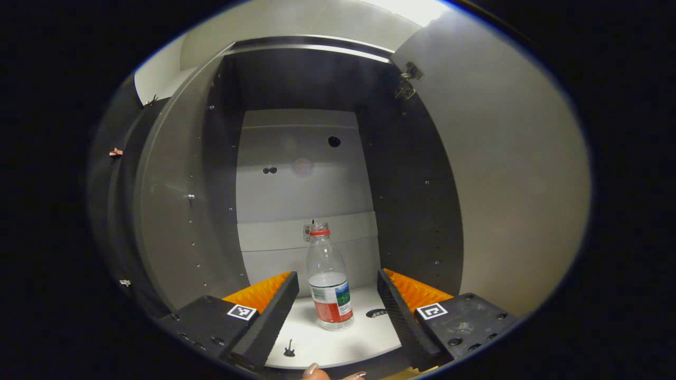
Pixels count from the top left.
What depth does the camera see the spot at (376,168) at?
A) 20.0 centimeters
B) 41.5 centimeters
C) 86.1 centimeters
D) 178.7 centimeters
B) 41.5 centimeters
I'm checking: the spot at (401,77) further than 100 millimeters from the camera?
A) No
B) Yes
B) Yes
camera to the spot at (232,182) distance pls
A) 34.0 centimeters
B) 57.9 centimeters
A) 34.0 centimeters
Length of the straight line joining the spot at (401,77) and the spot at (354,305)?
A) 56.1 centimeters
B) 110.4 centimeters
A) 56.1 centimeters
